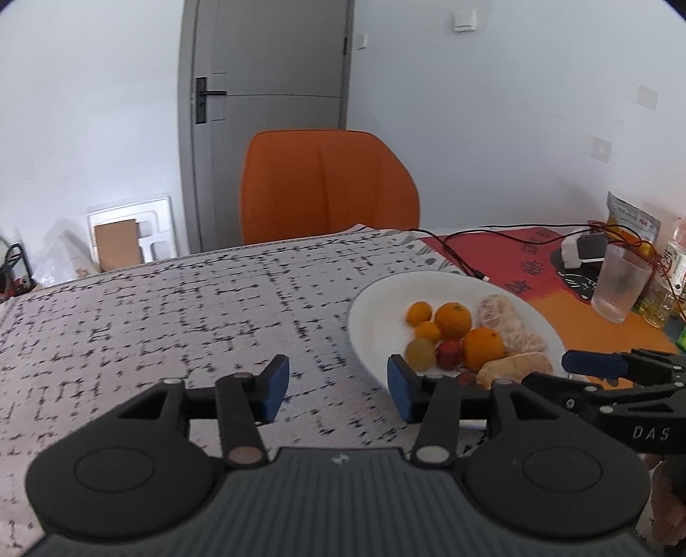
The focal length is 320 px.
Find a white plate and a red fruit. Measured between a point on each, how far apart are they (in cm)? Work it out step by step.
White plate: pixel (380, 331), depth ≈ 28.2 cm
Red fruit: pixel (449, 352), depth ≈ 25.4 cm
Difference across the image ≈ 5.8 cm
Depth difference = 28.2 − 25.4 = 2.8 cm
Total distance = √(difference across the image² + depth difference²) = √(5.8² + 2.8²) = 6.4 cm
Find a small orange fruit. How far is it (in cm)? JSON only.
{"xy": [482, 345], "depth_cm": 24.6}
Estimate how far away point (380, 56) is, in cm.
119.0
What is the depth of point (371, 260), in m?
0.43
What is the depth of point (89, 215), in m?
1.19
